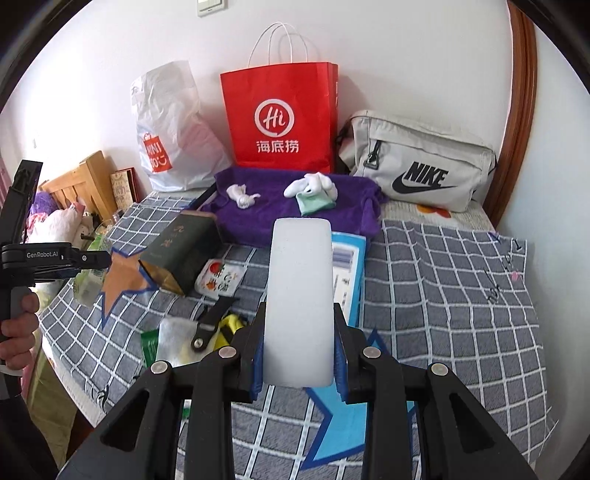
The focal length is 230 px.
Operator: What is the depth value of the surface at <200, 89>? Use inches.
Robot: 18 inches.
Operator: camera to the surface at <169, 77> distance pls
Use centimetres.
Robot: 30 centimetres.
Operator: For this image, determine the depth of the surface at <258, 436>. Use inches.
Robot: 7 inches.
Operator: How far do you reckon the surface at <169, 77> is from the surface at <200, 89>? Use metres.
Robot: 0.20 metres.
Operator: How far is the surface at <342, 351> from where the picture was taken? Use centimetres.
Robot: 8 centimetres.
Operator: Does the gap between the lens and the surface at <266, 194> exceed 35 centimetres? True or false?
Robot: True.
